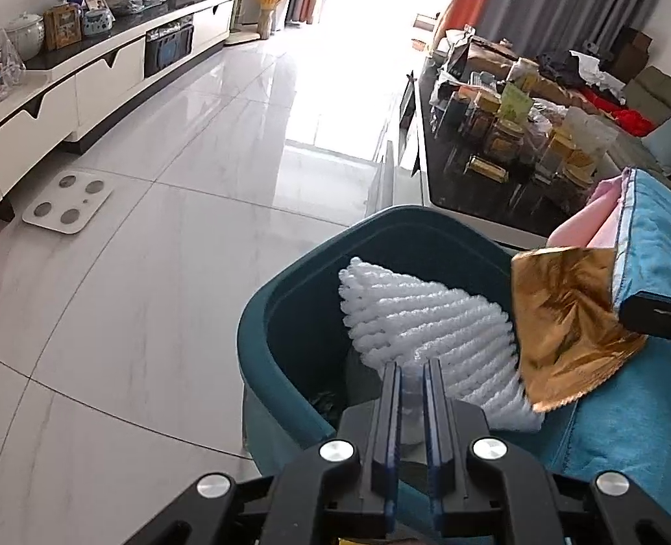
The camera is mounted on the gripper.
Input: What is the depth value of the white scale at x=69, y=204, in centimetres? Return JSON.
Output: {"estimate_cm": 110.3}
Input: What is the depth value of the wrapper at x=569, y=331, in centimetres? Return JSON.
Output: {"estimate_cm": 18.0}
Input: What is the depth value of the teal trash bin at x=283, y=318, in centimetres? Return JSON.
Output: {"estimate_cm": 22.6}
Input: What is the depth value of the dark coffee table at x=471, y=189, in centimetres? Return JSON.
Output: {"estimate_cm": 88.4}
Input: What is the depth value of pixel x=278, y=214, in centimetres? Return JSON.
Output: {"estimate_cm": 128.0}
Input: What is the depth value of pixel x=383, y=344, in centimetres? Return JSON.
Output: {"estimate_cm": 13.3}
